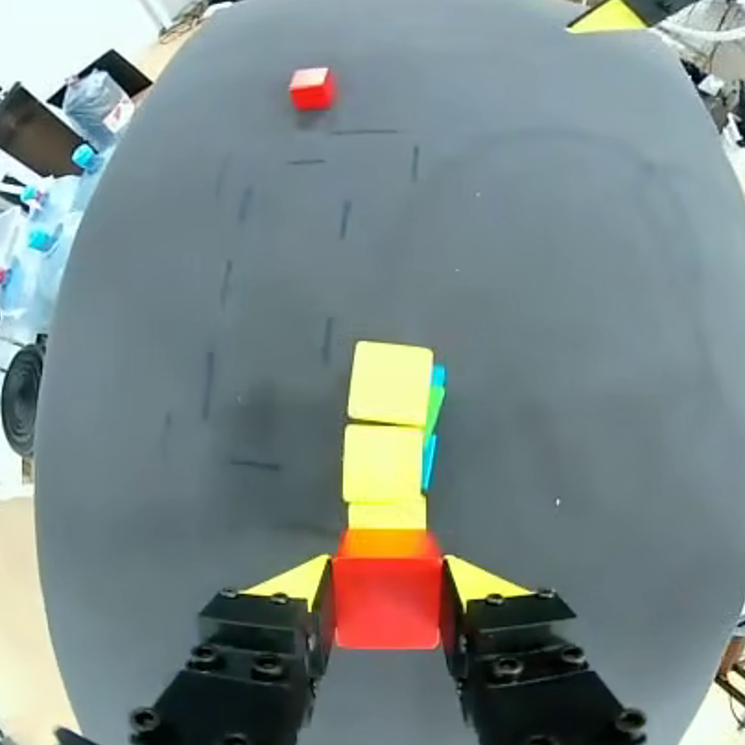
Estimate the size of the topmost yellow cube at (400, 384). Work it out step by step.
Actual span ≈ 3.1 cm
Edges: (350, 379), (429, 388)
Span in pixels = √((429 - 350)² + (388 - 379)²) = 80 px
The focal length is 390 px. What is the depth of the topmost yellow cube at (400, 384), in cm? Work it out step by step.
Depth = focal length · actual span / span in pixels = 390 · 3.1 / 80 = 15.1 cm
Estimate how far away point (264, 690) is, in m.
0.055
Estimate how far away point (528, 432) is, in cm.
23.2
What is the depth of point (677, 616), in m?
0.209
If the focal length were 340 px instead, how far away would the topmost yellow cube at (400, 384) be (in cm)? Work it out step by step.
Depth = focal length · actual span / span in pixels = 340 · 3.1 / 80 = 13.2 cm
